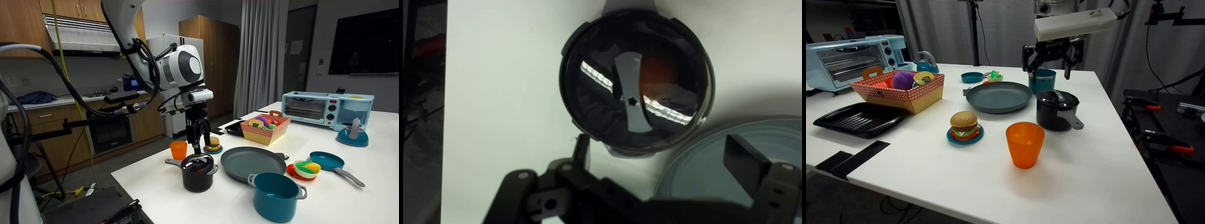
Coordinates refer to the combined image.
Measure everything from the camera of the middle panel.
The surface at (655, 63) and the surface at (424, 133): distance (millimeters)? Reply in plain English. Straight-line distance, the surface at (655, 63) to the surface at (424, 133): 1681mm.
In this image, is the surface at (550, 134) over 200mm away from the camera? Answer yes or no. Yes.
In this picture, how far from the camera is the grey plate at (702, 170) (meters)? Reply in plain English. From where the picture was taken, the grey plate at (702, 170) is about 0.324m away.
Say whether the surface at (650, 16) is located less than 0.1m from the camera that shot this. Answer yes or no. No.
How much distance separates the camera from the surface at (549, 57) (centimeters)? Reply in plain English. Seen from the camera, the surface at (549, 57) lies at a depth of 27.7cm.
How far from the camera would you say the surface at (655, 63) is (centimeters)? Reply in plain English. The estimated depth of the surface at (655, 63) from the camera is 17.6cm.
